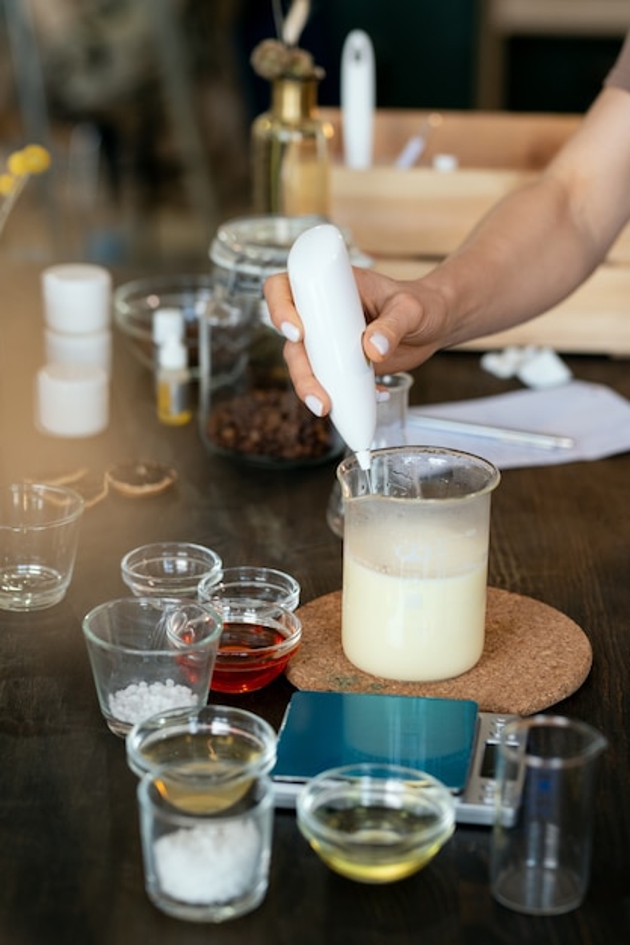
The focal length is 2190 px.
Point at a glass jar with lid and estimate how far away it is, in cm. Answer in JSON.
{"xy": [254, 355], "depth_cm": 166.0}
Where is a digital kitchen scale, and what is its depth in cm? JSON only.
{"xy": [393, 743], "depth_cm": 116.5}
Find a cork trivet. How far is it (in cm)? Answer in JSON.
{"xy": [496, 681], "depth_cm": 124.4}
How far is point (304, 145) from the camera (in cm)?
184.0
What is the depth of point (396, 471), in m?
1.277
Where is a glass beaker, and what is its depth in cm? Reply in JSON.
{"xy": [416, 560], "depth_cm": 121.9}
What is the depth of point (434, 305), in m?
1.452
